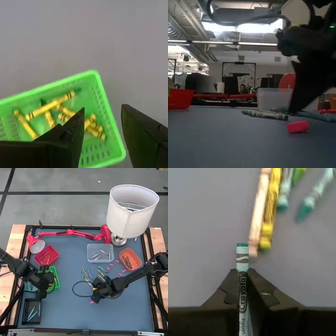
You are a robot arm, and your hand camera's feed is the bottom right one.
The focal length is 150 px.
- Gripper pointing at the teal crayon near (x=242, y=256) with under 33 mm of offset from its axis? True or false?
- true
